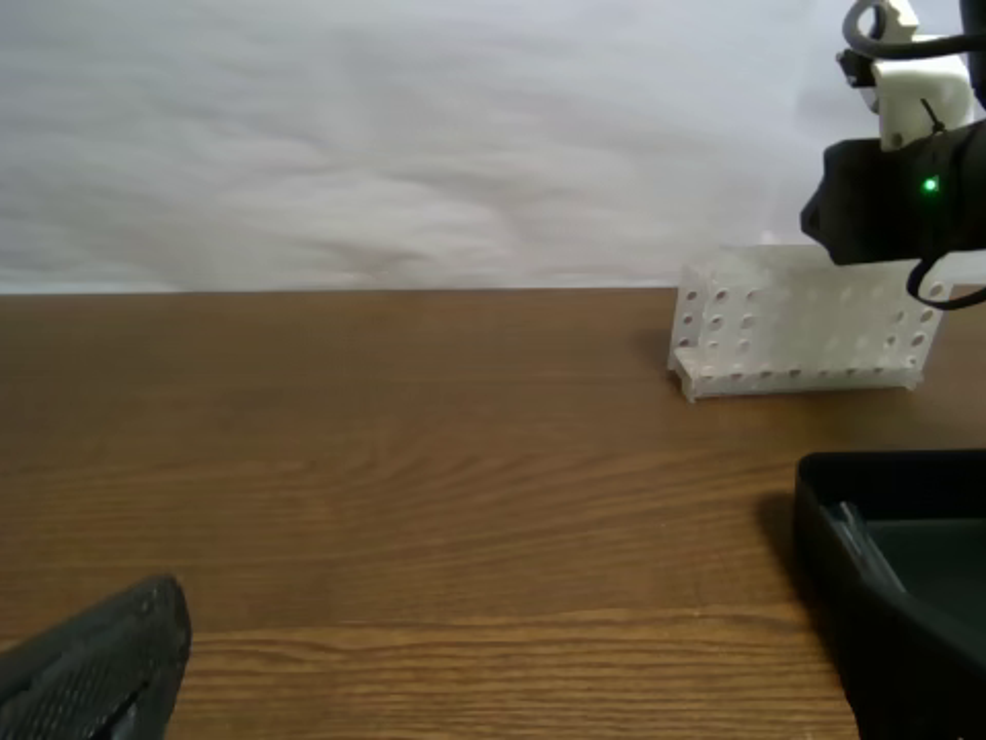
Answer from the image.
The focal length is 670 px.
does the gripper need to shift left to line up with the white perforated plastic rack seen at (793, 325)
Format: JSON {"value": false}
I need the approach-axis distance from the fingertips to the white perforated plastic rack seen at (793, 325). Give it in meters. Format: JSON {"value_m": 0.353}
